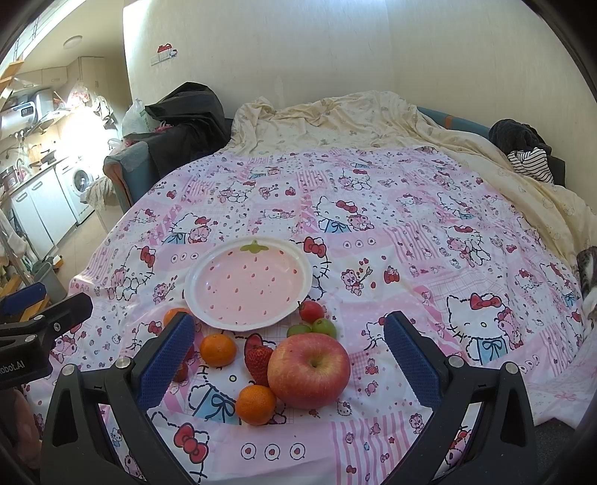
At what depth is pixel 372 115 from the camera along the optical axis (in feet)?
3.988

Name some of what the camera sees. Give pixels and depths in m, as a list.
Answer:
- empty strawberry-patterned bowl [247,283]: 0.365 m
- cartoon-cat quilt [410,231]: 0.388 m

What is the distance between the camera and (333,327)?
0.871 ft

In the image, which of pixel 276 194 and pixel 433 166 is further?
pixel 433 166

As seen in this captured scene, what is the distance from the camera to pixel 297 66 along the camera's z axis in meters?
1.232

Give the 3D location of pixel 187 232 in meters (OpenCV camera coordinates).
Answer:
(-0.209, -0.032, 0.438)

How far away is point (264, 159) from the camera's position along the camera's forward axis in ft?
2.827

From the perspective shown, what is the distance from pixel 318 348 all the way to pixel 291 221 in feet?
1.018

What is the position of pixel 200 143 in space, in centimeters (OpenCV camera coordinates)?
(-46.8, -55.0, 106.0)

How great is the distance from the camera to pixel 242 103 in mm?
1352

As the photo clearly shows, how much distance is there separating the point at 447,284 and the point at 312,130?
113.6 centimetres

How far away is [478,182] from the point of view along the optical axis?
0.546 m

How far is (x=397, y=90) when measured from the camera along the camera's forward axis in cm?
126.3

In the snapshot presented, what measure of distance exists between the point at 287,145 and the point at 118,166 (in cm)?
76.2

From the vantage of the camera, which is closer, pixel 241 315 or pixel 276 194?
pixel 241 315

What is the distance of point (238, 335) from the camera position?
11.02 inches

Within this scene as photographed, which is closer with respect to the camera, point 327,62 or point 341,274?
point 341,274

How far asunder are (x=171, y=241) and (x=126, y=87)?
323.6 centimetres
